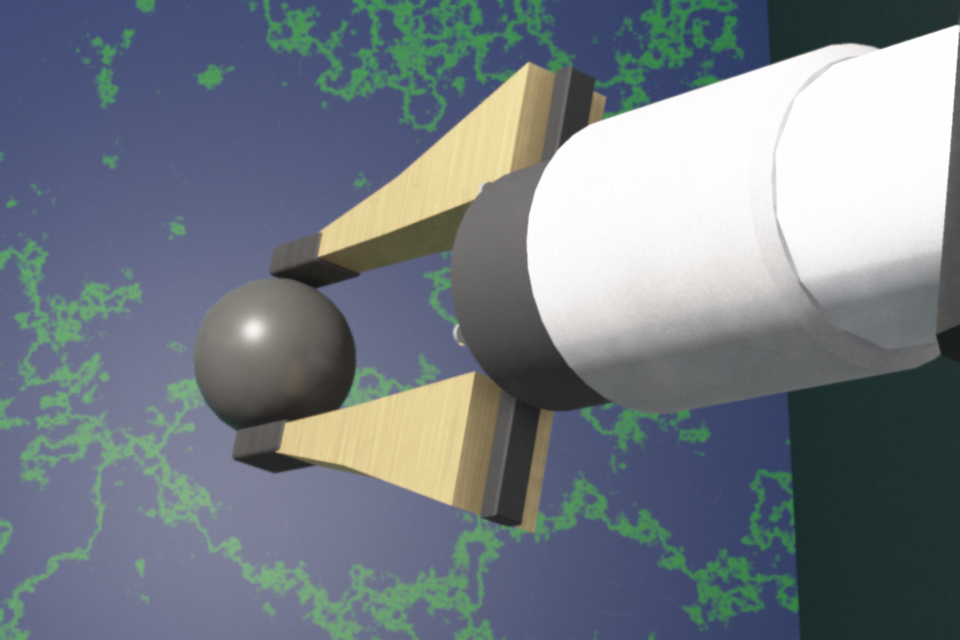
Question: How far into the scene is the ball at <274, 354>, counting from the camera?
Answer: Approximately 2.3 feet.

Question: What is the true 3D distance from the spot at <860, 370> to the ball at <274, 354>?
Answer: 0.7 feet or so.

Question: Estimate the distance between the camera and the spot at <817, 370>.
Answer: Its depth is about 1.7 feet.

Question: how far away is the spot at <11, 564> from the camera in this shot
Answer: 5.9 feet or so.

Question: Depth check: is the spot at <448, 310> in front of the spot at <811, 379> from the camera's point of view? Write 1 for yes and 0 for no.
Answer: 0

